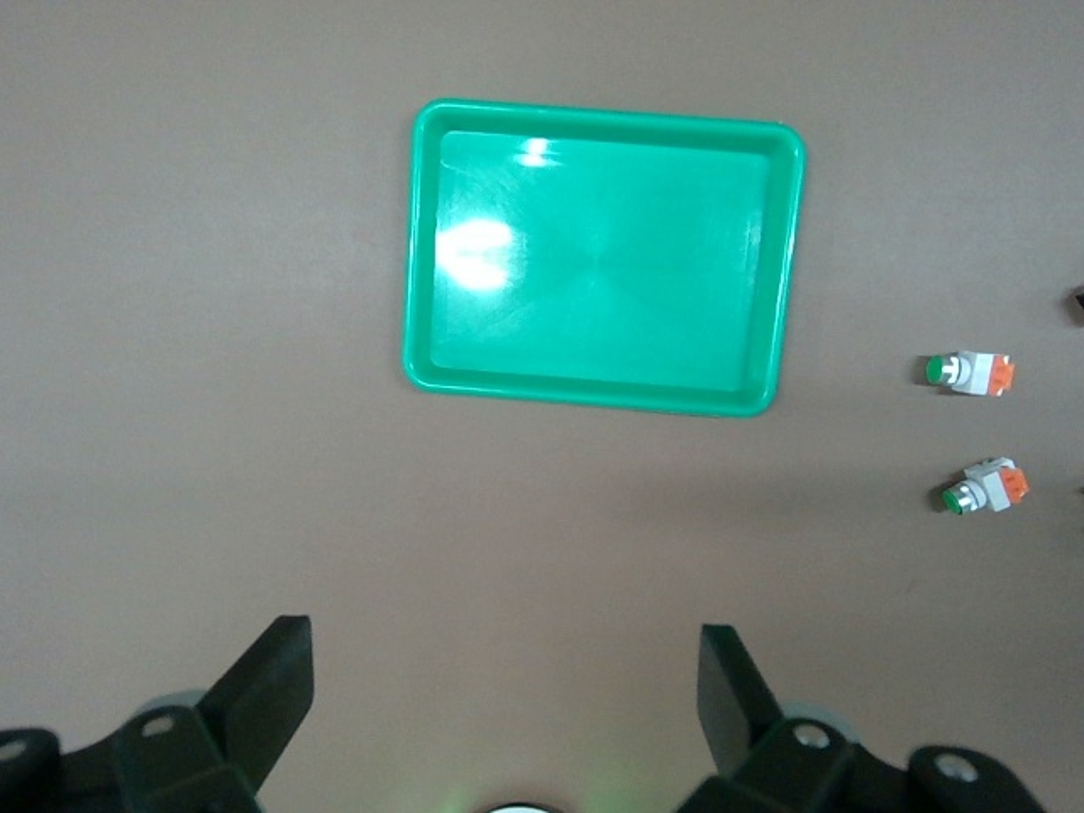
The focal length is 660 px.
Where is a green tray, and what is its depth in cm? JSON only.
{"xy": [602, 117], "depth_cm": 55.7}
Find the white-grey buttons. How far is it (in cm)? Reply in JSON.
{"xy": [969, 373], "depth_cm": 57.2}
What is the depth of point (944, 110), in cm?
56.9
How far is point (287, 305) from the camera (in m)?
0.61
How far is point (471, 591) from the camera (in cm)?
64.7
